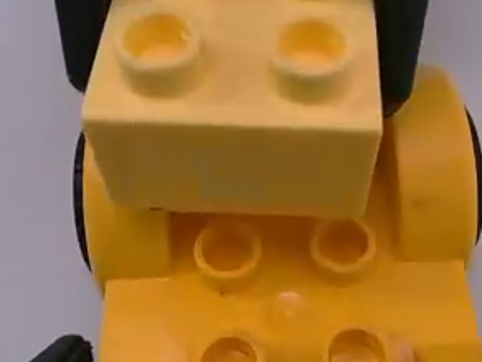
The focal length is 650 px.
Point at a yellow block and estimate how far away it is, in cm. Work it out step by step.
Location: (231, 100)
Edges: (96, 60), (377, 72)
Span in pixels = sqrt((377 - 96)**2 + (72 - 60)**2) = 281 px
True span ~ 3.2 cm
Depth = focal length * true span / span in pixels = 650 * 3.2 / 281 = 7.4 cm
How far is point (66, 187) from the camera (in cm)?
12.6
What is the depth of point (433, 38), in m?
0.154
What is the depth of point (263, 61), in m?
0.076
